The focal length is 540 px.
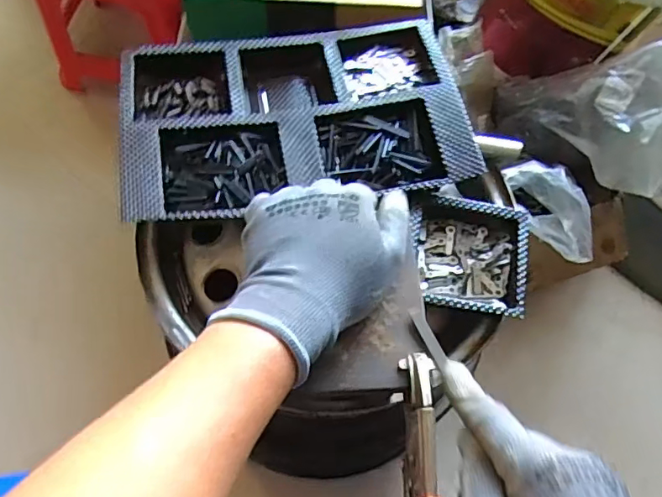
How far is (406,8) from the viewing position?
23.37 inches

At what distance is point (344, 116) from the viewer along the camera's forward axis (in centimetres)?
53.3

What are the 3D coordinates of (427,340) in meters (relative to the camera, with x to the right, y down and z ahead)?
(0.061, 0.058, 0.342)

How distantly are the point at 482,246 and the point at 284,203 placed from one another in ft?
0.816

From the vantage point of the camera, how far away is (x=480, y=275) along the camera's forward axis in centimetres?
50.5

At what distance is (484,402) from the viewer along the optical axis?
29.8 centimetres

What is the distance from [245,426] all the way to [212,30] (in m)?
0.489

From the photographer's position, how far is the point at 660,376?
2.720 ft

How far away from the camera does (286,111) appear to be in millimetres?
534

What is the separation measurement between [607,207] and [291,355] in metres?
0.661

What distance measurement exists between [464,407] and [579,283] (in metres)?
0.666

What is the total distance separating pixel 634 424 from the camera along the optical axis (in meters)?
0.799

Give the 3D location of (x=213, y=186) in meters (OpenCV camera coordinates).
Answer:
(-0.107, -0.056, 0.494)

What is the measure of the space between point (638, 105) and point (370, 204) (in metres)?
0.544

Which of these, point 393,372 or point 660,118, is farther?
point 660,118

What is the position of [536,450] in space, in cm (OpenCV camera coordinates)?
(10.0, 9.8, 26.4)

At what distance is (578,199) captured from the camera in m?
0.702

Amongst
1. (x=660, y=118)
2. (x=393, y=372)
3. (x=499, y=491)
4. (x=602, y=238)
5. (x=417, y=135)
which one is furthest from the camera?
(x=602, y=238)

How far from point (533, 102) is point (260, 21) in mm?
415

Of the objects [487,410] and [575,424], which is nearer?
[487,410]

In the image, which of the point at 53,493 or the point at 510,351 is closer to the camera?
the point at 53,493

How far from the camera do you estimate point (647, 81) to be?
0.702m

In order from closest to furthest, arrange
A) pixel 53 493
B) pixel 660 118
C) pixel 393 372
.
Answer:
1. pixel 53 493
2. pixel 393 372
3. pixel 660 118
